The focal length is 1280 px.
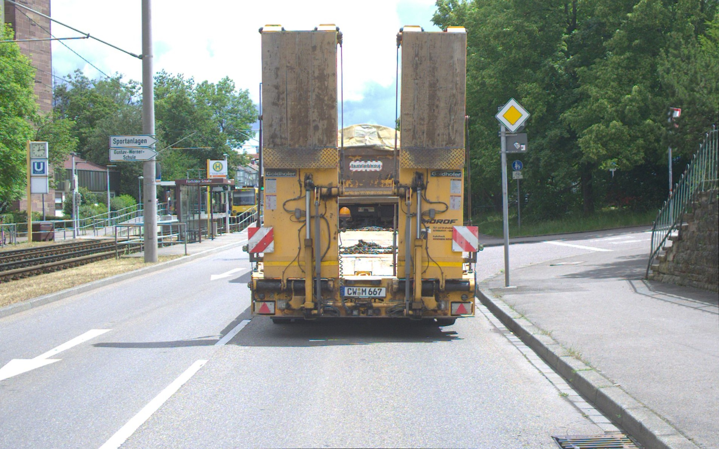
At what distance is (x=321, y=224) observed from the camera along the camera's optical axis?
1393 cm

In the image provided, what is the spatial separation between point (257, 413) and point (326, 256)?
176 inches

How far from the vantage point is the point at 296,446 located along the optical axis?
8.25 m

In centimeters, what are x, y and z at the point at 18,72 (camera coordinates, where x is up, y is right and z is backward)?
(672, -1547, -5868)

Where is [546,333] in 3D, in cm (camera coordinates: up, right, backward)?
(-124, 207, -1403)

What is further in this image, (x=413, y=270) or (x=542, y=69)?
(x=542, y=69)

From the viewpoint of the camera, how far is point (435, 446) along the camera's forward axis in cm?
822

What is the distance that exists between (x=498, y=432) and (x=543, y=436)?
318 mm

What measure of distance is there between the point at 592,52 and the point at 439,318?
3788 centimetres

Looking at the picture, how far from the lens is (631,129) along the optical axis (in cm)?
4222

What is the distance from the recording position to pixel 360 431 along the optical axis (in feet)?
28.5

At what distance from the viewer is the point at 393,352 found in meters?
13.5

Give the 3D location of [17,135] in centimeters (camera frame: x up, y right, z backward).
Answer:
(379, -1533, -5787)

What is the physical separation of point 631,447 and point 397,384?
3147 mm

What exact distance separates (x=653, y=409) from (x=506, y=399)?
1.52m

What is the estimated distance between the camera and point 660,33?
145 feet

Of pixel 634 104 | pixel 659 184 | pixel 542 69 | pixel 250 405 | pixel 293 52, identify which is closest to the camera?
pixel 250 405

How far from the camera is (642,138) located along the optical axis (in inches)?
1676

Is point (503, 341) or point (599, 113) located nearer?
point (503, 341)

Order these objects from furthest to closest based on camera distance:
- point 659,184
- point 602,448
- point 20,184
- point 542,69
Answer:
point 20,184 > point 542,69 > point 659,184 > point 602,448

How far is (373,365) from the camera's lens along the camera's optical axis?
1228cm

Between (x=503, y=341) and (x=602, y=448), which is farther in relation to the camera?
(x=503, y=341)

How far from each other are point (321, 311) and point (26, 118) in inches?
1871
